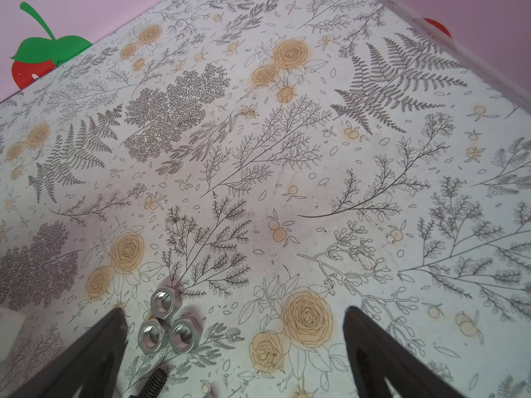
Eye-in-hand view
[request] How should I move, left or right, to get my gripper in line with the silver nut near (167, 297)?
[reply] Left
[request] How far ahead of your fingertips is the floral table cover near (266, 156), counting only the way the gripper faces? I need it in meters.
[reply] About 0.16 m
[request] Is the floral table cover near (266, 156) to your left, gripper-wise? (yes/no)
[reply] No
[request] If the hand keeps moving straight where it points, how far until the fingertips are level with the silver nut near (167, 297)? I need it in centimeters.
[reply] About 8 cm
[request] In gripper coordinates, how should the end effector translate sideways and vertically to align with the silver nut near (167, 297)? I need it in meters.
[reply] 0.06 m left, then 0.09 m down
